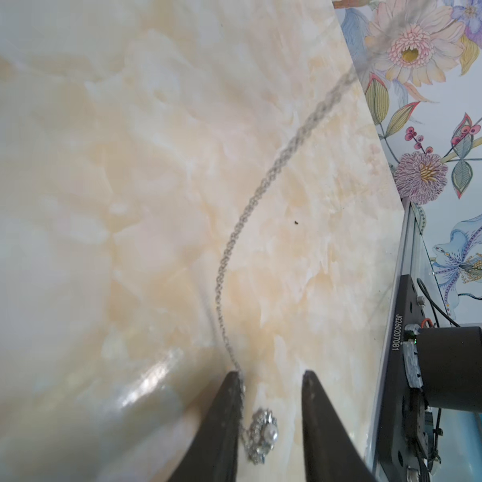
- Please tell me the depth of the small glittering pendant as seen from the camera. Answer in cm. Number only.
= 10.7
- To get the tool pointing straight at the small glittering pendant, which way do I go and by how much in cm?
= left 0.3, then down 2.5
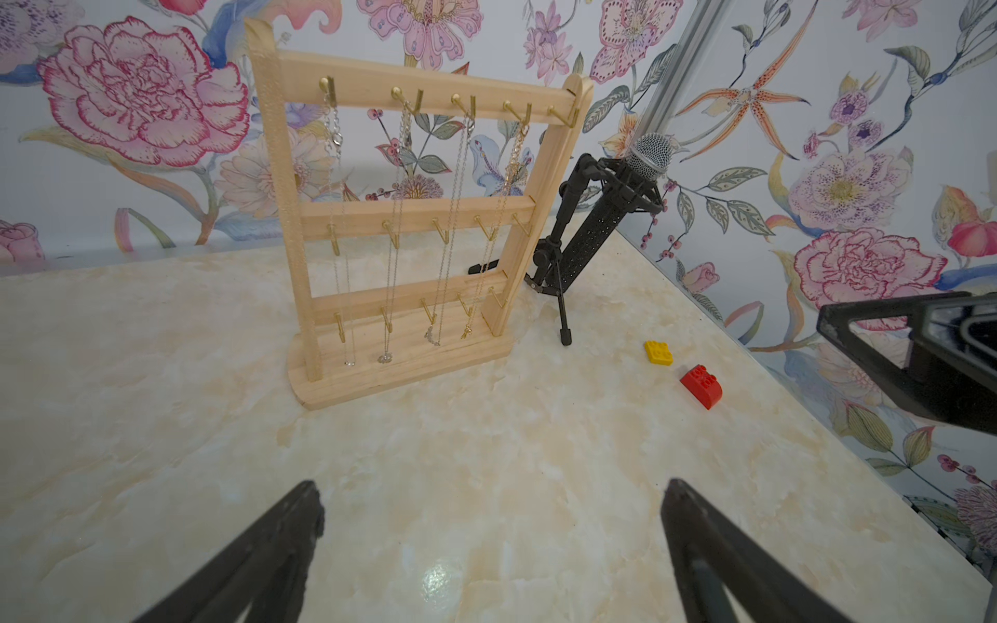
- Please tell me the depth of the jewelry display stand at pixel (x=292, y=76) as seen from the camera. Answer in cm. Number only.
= 18.1
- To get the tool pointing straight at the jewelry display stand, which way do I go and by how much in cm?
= left 10.4, then up 10.5
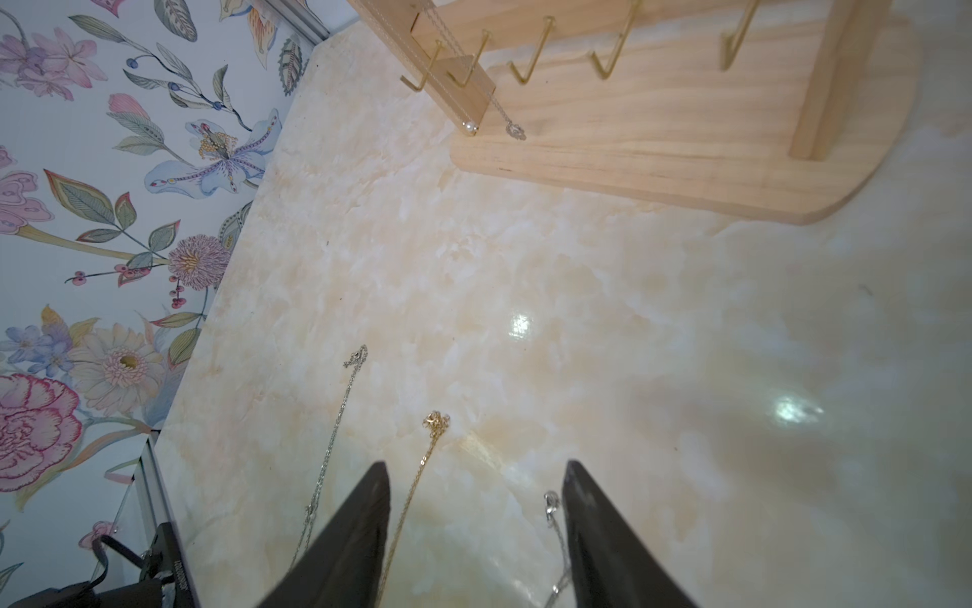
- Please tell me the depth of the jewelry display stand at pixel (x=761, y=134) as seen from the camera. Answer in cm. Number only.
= 15.6
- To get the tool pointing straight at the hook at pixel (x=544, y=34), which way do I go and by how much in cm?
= right 3.2, then up 11.8
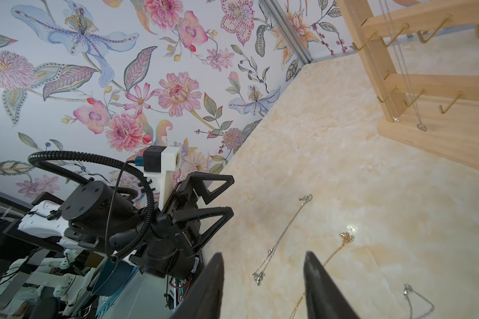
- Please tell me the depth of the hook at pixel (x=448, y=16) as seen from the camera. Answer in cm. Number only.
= 17.5
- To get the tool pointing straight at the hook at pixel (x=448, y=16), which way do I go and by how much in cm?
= right 17.0, then up 11.7
